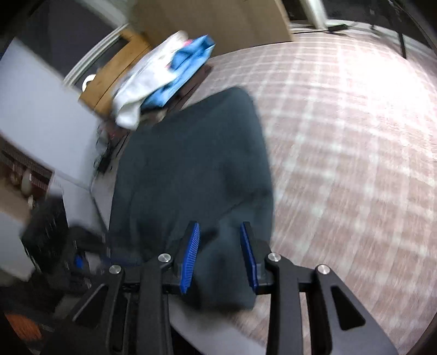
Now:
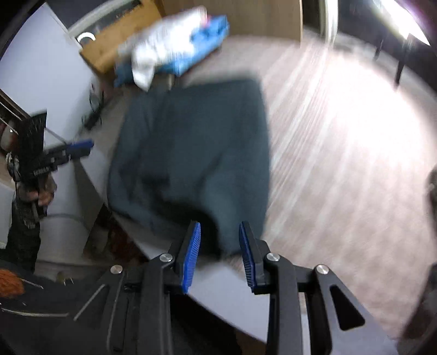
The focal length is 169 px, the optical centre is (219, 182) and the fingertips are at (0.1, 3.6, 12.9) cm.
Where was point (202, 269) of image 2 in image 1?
[208, 326]
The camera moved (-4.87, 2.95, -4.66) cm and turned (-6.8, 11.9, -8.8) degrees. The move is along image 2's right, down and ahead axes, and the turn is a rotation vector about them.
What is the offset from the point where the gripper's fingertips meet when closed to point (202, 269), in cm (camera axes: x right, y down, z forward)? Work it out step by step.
In image 1: (208, 326)
Lens distortion: too large to triangulate
Depth by eye ≈ 20.3 cm
Right of the camera ≈ -2.2 cm
Down from the camera ≈ 11.7 cm
Offset = (right, down, depth) − fingertips = (-2.2, 11.7, 20.3) − (0.1, 3.6, 12.9) = (-2.3, 8.1, 7.4) cm
Would closing now pinch that exact spot? no
